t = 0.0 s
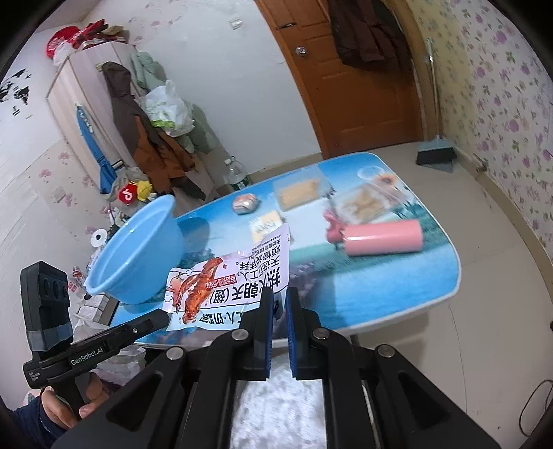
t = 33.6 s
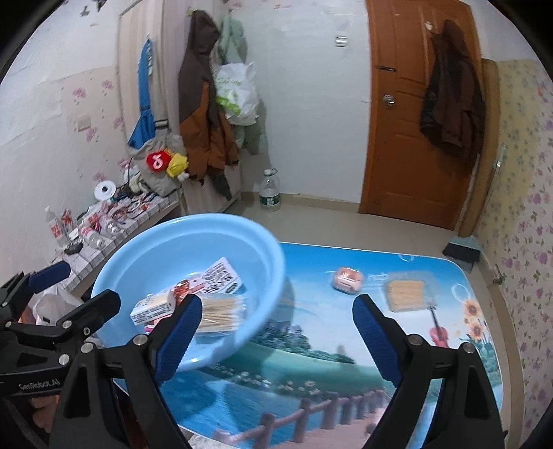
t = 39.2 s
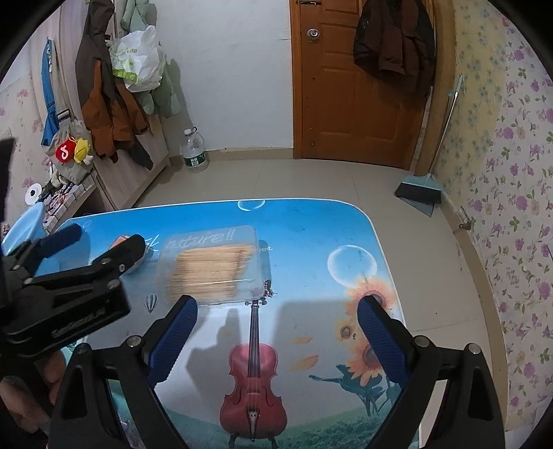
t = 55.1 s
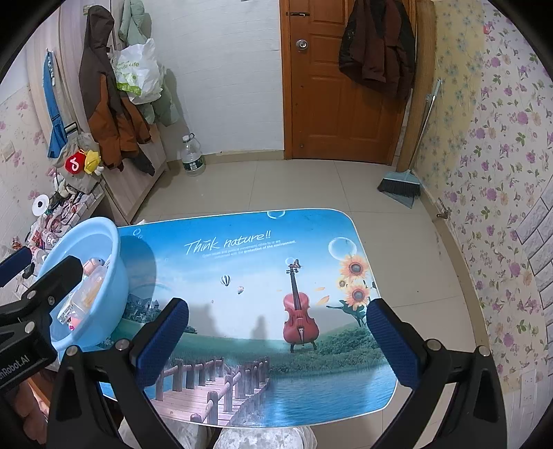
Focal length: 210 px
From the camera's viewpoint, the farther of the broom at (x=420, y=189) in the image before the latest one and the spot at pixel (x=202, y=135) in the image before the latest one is the spot at pixel (x=202, y=135) in the image before the latest one.
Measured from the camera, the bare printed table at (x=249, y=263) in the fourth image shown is three hundred fourteen millimetres away.
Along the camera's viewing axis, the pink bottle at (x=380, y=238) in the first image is one hundred ninety millimetres out.
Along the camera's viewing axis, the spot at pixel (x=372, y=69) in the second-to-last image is seven hundred ninety-seven millimetres out.
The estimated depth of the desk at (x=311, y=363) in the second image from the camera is two hundred seven millimetres.
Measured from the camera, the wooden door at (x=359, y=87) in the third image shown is nine hundred thirty millimetres away.
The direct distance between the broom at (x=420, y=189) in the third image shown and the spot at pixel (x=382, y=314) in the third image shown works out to one thousand one hundred eighty millimetres.
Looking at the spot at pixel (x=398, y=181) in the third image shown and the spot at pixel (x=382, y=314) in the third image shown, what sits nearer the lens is the spot at pixel (x=382, y=314) in the third image shown.
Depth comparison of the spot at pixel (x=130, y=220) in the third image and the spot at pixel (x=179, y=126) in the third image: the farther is the spot at pixel (x=179, y=126) in the third image.
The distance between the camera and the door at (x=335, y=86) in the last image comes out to one thousand forty-one millimetres.
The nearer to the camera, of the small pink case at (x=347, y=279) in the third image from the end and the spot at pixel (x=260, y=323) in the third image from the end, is the spot at pixel (x=260, y=323) in the third image from the end.
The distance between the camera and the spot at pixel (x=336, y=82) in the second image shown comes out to one thousand twenty-four millimetres.
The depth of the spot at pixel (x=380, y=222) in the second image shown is one thousand four hundred one millimetres.
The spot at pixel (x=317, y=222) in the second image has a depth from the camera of one thousand four hundred twenty-one millimetres.
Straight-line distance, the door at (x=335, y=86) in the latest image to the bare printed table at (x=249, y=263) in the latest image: one thousand two hundred eighty-seven millimetres.
